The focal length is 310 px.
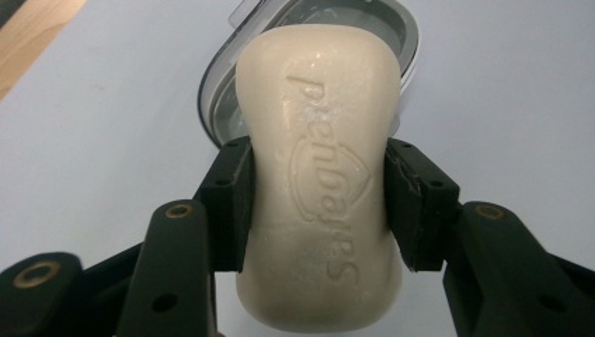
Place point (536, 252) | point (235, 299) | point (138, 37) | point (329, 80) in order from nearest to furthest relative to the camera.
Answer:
point (536, 252) → point (329, 80) → point (235, 299) → point (138, 37)

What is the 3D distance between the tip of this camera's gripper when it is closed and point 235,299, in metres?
0.132

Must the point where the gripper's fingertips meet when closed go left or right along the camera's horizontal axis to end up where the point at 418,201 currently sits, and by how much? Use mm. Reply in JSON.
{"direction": "right", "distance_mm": 27}

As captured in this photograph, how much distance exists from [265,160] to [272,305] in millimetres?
44

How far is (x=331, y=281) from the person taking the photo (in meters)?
0.090

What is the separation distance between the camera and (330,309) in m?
0.090

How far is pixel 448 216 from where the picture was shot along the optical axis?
7.8 cm

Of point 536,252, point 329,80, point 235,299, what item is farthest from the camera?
point 235,299

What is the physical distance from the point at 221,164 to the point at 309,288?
0.147 feet

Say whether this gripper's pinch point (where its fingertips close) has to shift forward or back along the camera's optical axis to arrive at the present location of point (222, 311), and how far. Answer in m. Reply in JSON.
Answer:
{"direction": "forward", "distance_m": 0.086}

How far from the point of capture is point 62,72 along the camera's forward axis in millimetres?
221

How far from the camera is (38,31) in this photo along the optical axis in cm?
25.4

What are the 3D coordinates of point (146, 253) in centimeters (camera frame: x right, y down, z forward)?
(-3.0, 1.7, 6.1)

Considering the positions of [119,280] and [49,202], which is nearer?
[119,280]

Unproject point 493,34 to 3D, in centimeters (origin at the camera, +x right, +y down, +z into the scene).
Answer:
(13.8, -9.5, 21.2)

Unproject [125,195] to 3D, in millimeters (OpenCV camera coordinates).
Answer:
(-117, 18, 206)

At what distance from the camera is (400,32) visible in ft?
0.694

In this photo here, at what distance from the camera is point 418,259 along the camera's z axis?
0.082 meters

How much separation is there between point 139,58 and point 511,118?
266mm

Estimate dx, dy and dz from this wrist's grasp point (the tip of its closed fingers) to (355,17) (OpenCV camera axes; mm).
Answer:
(35, -100, 102)

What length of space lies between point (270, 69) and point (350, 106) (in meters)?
0.026

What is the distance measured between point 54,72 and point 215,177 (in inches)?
8.74

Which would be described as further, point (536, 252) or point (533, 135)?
point (533, 135)

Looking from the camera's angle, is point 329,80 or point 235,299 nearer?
point 329,80

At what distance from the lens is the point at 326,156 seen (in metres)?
0.090

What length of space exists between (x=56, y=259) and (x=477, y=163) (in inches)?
8.73

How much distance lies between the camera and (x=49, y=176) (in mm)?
209
